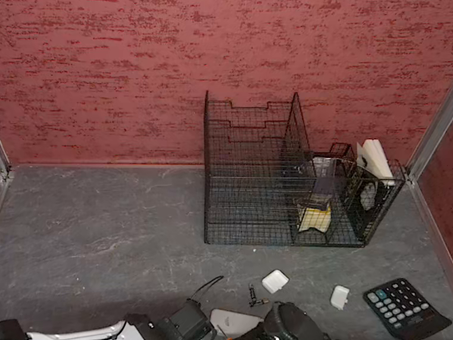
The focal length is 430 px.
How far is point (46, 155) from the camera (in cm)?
124.8
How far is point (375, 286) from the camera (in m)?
0.997
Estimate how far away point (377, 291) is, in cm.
98.1
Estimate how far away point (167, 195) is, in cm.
118.1
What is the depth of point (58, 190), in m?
1.184
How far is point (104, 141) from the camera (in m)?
1.207
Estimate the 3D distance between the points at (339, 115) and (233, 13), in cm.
40.9
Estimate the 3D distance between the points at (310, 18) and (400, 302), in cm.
65.0
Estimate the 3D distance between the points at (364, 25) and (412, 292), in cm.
60.2
